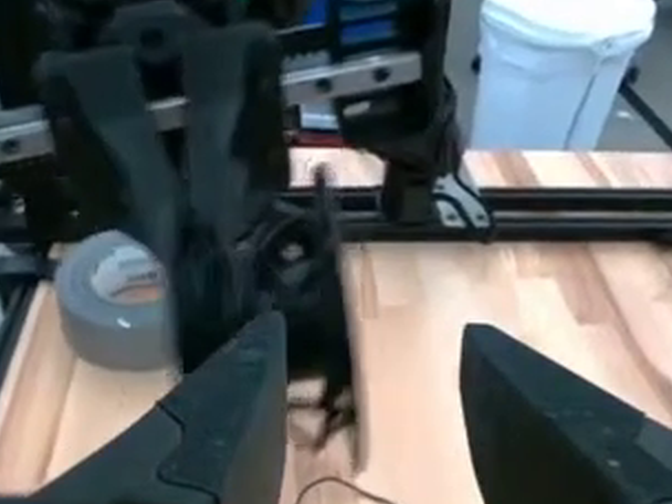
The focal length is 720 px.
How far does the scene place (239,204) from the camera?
0.188m

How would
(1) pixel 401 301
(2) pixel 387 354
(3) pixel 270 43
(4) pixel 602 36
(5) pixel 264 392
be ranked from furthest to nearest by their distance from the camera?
(4) pixel 602 36
(1) pixel 401 301
(2) pixel 387 354
(3) pixel 270 43
(5) pixel 264 392

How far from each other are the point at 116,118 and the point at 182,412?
0.444 ft

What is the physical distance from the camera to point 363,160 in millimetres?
856

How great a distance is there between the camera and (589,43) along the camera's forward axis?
171.6 cm

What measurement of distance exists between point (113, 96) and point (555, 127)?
1.857 metres

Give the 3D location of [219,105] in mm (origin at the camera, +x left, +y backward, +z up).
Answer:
(32, -194, 40)

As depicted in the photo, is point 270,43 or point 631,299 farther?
point 631,299

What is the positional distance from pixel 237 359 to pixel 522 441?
0.113 ft

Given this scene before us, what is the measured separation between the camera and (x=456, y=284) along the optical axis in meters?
0.695

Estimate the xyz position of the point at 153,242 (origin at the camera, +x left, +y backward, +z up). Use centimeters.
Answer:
(4.4, -16.9, 0.2)

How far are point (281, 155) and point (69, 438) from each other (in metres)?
0.389

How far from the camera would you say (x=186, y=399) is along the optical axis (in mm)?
77

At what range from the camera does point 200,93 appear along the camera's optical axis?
0.195 meters

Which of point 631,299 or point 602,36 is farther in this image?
point 602,36

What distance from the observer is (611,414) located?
0.076 meters

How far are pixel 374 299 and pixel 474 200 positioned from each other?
0.166 meters

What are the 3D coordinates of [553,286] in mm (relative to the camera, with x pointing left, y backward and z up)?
(-210, -702, -33)

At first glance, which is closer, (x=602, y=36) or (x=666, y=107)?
(x=602, y=36)

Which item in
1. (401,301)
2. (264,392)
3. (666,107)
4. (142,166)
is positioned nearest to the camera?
(264,392)

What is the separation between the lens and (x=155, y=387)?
1.866 feet

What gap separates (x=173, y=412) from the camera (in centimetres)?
7.3
